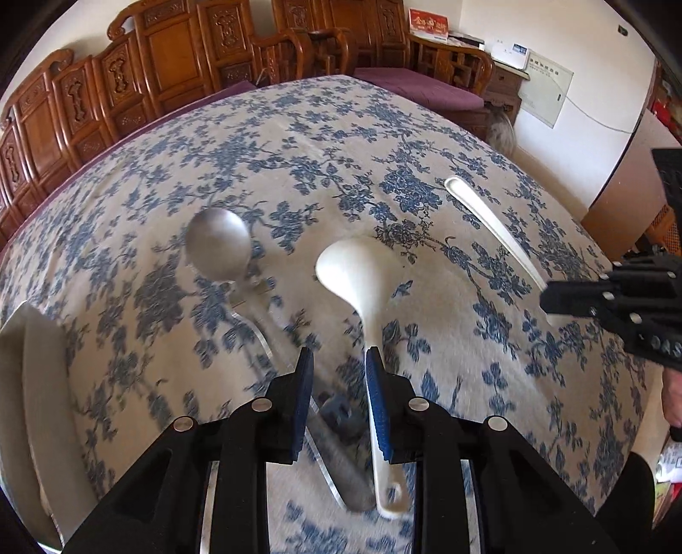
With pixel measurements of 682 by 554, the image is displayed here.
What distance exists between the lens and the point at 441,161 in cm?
25.6

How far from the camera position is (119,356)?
0.136 meters

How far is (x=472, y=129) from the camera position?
83.4 cm

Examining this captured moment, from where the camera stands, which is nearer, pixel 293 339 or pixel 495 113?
pixel 293 339

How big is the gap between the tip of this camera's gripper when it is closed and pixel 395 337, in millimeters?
39

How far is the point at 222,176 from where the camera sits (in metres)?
0.231

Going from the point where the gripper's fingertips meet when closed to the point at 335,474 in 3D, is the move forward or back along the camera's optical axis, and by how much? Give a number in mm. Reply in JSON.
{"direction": "back", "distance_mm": 21}

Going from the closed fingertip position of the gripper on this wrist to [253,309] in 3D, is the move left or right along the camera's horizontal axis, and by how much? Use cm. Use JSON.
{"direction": "left", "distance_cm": 5.4}

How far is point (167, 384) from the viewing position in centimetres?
13.0

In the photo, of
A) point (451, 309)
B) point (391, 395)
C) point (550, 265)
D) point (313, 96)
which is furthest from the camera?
point (313, 96)

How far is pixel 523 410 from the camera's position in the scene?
4.85 inches

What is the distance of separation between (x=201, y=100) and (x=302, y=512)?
1.173 meters

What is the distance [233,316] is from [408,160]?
231 mm

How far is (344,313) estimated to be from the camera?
158 millimetres

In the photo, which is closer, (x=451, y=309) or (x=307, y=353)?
(x=307, y=353)

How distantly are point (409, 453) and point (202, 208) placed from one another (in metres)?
0.242

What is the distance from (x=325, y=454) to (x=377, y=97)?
1.651ft

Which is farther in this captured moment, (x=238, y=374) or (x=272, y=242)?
(x=272, y=242)

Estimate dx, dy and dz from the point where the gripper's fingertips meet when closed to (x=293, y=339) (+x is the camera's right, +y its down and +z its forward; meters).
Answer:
(-0.027, -0.006, 0.018)

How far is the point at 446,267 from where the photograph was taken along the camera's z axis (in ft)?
0.582

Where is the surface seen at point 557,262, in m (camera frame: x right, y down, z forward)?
(0.207, -0.027, 0.186)

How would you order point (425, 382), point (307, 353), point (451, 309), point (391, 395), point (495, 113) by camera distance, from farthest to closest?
point (495, 113), point (451, 309), point (425, 382), point (307, 353), point (391, 395)

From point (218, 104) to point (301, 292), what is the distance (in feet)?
1.552

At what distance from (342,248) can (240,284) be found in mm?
70

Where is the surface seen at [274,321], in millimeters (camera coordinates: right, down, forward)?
(-40, 19, 154)

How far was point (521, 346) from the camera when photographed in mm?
146

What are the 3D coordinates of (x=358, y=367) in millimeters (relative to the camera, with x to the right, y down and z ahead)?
(10, 43, 141)
